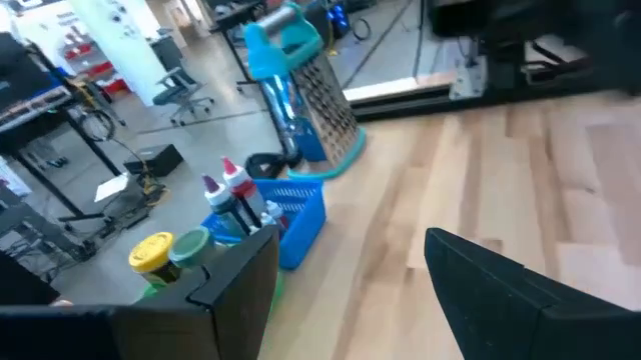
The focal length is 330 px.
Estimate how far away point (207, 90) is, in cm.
512.3
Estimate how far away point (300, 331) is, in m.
0.322
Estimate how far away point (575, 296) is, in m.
0.062
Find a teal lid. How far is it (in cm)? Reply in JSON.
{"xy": [187, 245], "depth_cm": 31.4}
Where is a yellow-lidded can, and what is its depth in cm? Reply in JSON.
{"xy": [150, 263], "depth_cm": 31.8}
